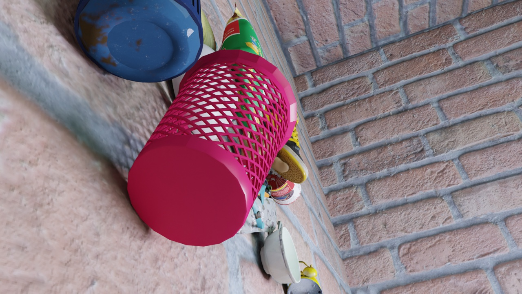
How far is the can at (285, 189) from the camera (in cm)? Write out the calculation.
Opposite edges: (266, 177), (299, 195)
Actual size parallel to the image plane ≈ 10.1 cm
Size in the image = √((299 − 266)² + (195 − 177)²) = 38 px
Focal length ≈ 370 px
Distance = focal length × actual size / size in the image = 370 × 10.1 / 38 = 98.3 cm
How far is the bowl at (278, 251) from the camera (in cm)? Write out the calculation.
Opposite edges: (282, 226), (296, 283)
Actual size parallel to the image plane ≈ 12.2 cm
Size in the image = √((296 − 282)² + (283 − 226)²) = 59 px
Distance = focal length × actual size / size in the image = 370 × 12.2 / 59 = 76.5 cm
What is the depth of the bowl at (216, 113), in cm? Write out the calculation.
Opposite edges: (204, 44), (217, 141)
Actual size parallel to the image plane ≈ 17.1 cm
Size in the image = √((217 − 204)² + (141 − 44)²) = 98 px
Distance = focal length × actual size / size in the image = 370 × 17.1 / 98 = 64.6 cm
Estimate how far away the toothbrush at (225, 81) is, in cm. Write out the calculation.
Opposite edges: (220, 49), (214, 115)
Actual size parallel to the image plane ≈ 15.5 cm
Size in the image = √((220 − 214)² + (115 − 49)²) = 66 px
Distance = focal length × actual size / size in the image = 370 × 15.5 / 66 = 86.9 cm
